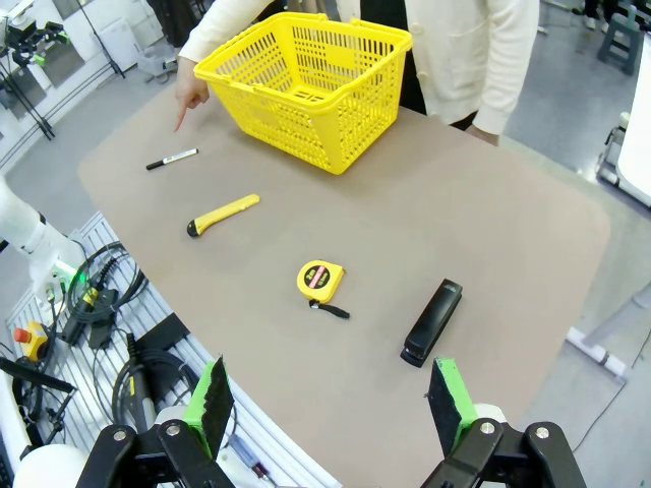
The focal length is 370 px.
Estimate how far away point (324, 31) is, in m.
0.64
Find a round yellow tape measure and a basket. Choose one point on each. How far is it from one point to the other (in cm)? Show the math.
Round yellow tape measure: at (319, 277), depth ~ 53.0 cm
Basket: at (308, 83), depth ~ 79.2 cm
Offset across the image ~ 42.7 cm
Depth offset = 79.2 - 53.0 = 26.2 cm
Distance = sqrt(offset across the image**2 + depth offset**2) = sqrt(42.7**2 + 26.2**2) = 50.1 cm
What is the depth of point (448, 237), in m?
0.55
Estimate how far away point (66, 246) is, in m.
0.83
